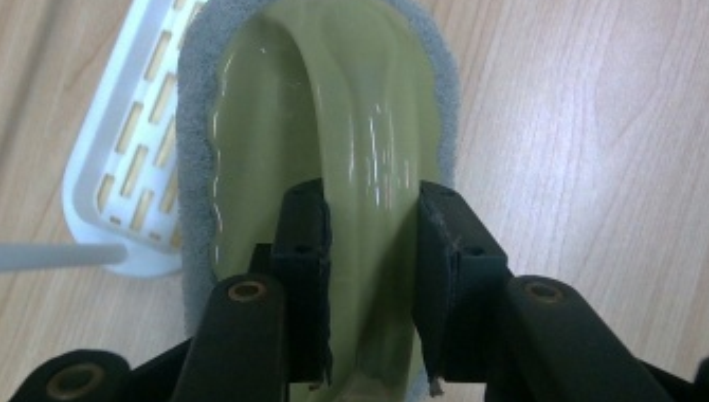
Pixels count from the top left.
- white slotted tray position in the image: [125, 153]
